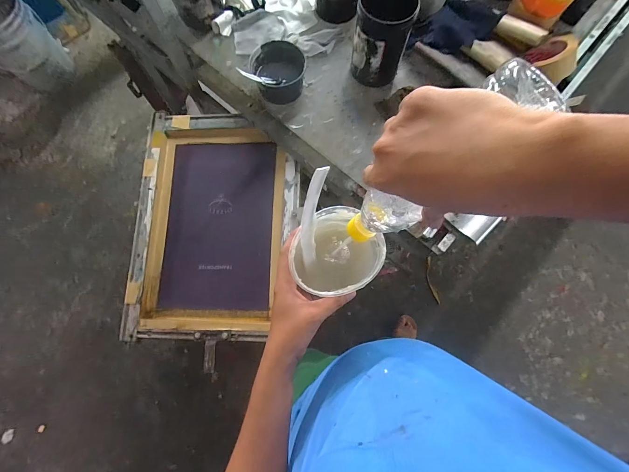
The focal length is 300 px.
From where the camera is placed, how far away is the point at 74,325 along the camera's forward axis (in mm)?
1342

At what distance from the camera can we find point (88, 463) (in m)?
1.217

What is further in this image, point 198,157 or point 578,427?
point 578,427

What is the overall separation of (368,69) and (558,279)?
1318 mm

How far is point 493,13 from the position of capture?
61.6cm

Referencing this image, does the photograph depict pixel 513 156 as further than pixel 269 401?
No

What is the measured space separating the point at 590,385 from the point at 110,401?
1989 millimetres

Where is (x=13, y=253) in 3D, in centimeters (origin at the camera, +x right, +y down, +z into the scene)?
(-135.8, 8.1, 137.1)

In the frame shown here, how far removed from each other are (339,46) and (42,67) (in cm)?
150.3

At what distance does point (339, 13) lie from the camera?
0.675 metres

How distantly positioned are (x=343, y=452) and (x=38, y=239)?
1.714 m

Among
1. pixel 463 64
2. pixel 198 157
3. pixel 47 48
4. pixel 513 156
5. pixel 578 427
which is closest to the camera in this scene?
pixel 513 156

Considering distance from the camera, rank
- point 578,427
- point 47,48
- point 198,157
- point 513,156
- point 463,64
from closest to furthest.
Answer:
1. point 513,156
2. point 463,64
3. point 198,157
4. point 578,427
5. point 47,48

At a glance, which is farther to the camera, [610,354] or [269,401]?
[610,354]

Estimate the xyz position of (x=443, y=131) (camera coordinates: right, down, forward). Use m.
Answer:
(0.080, -0.065, 0.189)

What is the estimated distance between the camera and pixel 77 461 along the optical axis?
1.220m

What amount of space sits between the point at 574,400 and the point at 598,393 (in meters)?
0.100

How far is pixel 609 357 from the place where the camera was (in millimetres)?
1266

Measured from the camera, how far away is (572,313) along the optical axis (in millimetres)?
1305

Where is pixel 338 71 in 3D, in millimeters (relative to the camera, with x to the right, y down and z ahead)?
(53, -363, 668)

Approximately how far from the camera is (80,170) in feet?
4.668

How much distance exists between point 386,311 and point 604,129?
4.174ft

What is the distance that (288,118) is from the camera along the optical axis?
2.119 ft
